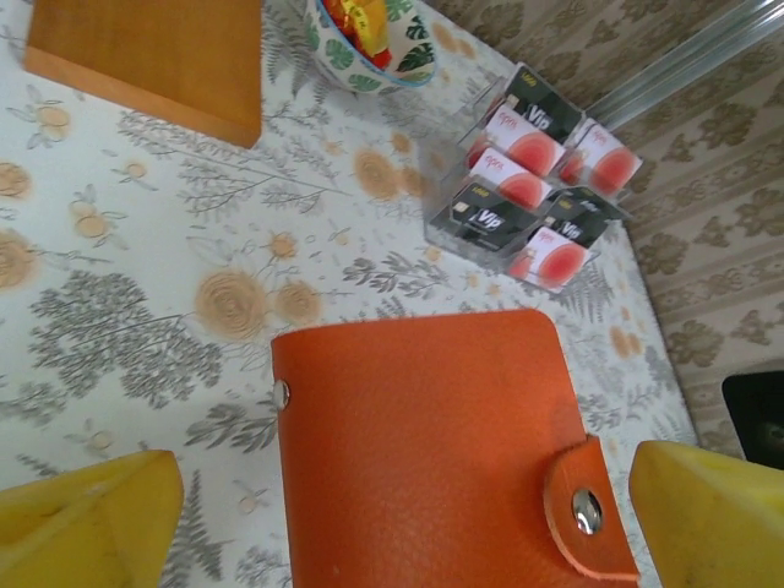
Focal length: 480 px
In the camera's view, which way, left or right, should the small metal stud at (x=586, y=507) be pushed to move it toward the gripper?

left

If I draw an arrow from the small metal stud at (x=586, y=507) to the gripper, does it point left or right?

left

